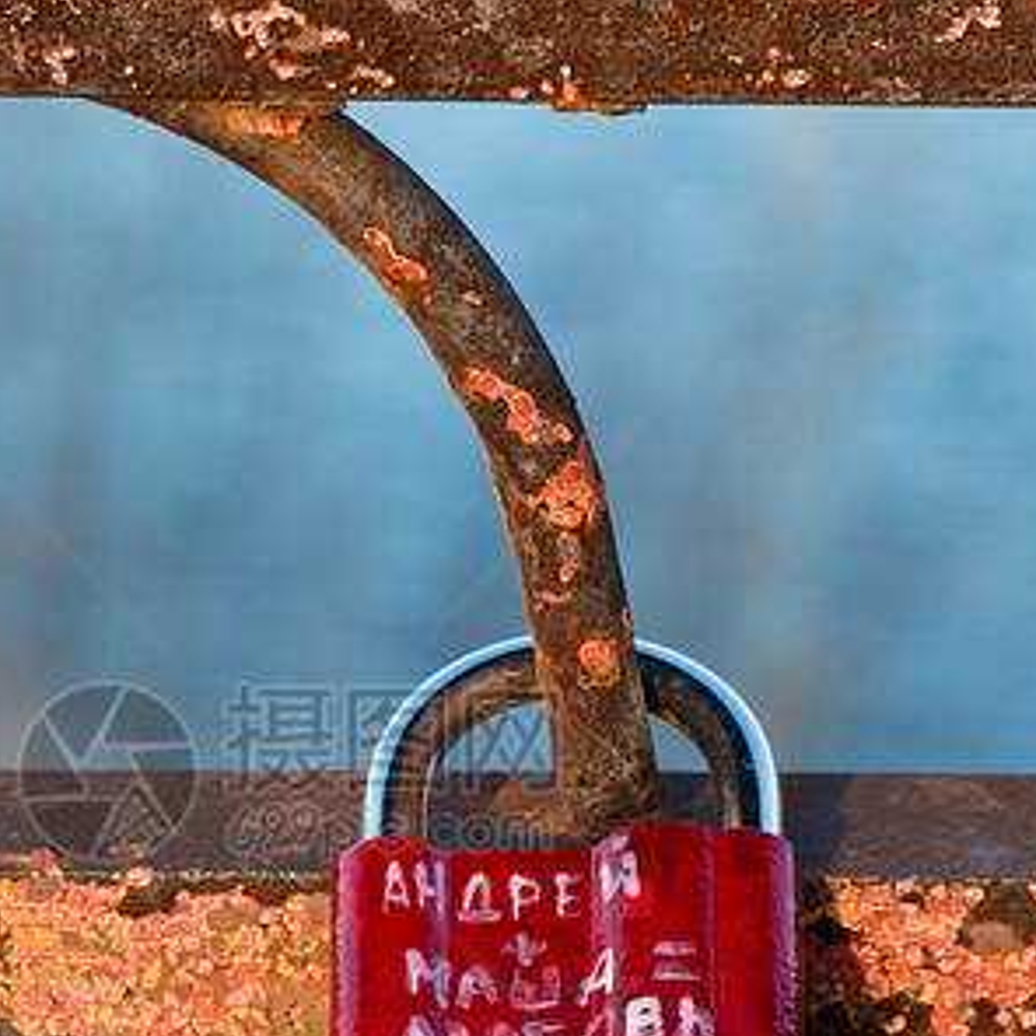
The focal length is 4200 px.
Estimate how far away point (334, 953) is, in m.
0.543
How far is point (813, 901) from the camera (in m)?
0.550
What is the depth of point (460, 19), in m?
0.488
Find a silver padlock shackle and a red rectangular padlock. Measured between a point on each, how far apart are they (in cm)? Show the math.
Silver padlock shackle: at (523, 687), depth ≈ 56.6 cm
Red rectangular padlock: at (568, 1006), depth ≈ 54.0 cm
Offset across the image ≈ 4.2 cm
Depth offset = 56.6 − 54.0 = 2.6 cm
Total distance = √(offset across the image² + depth offset²) = √(4.2² + 2.6²) = 4.9 cm
